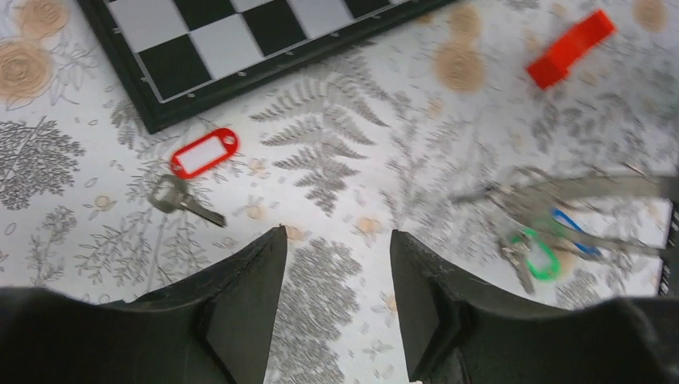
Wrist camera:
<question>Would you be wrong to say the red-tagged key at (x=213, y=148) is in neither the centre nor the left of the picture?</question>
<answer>yes</answer>
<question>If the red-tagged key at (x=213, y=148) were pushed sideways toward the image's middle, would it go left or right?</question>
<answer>right</answer>
